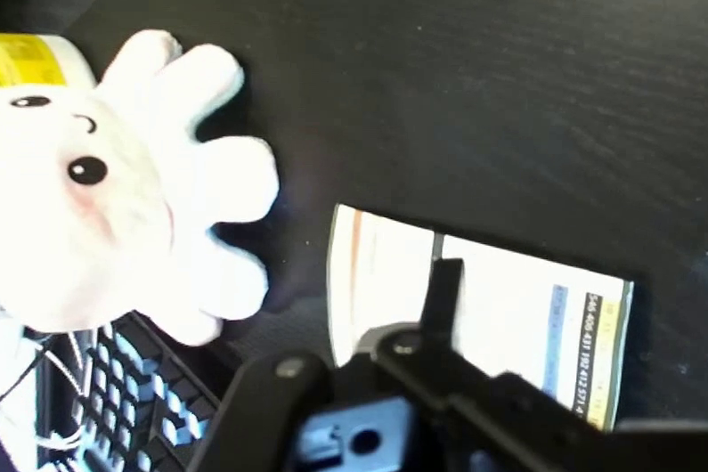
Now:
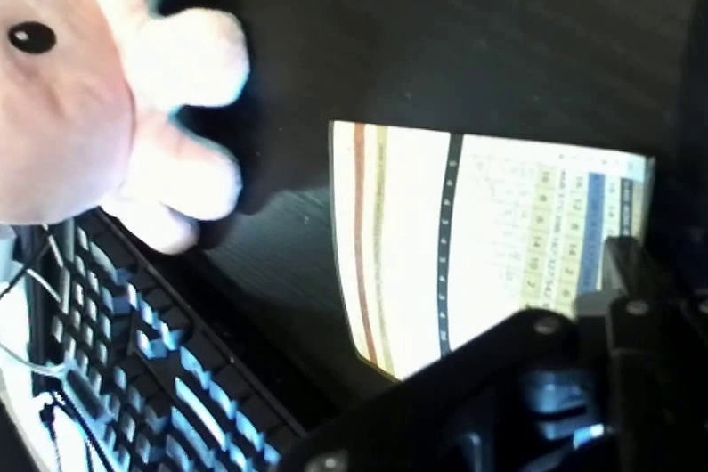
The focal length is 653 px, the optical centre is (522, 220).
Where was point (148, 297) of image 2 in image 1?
[175, 388]
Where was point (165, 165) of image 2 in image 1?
[199, 273]
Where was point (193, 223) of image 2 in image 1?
[218, 320]
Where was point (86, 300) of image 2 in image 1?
[109, 386]
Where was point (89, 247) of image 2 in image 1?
[114, 336]
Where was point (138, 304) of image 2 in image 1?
[165, 393]
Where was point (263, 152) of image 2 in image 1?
[288, 260]
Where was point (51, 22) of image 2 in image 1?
[102, 155]
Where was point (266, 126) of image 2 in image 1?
[293, 238]
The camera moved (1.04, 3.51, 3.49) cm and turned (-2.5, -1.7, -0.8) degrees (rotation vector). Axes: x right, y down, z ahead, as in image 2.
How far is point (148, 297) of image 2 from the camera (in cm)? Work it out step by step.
Match in image 1: (175, 388)
Lens distortion: small
Corrected for the turn = (175, 388) rotated by (2.5, 1.7, 0.8) degrees = (201, 351)
Parallax in y = 351 - 297 = 54 px
Pixels from centre = 351 - 220 = 131 px
Depth = (focal length * move down - pixels from centre * move ahead) / parallax = (653 * 3.51 - 131 * 3.49) / 54 = (2292.03 - 457.19) / 54 = 1834.84 / 54 = 34.0 cm
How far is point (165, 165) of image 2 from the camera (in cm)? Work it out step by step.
Match in image 1: (199, 273)
Lens distortion: small
Corrected for the turn = (199, 273) rotated by (2.5, 1.7, 0.8) degrees = (223, 240)
Parallax in y = 240 - 165 = 75 px
Pixels from centre = 240 - 220 = 20 px
Depth = (focal length * move down - pixels from centre * move ahead) / parallax = (653 * 3.51 - 20 * 3.49) / 75 = (2292.03 - 69.8) / 75 = 2222.23 / 75 = 29.6 cm
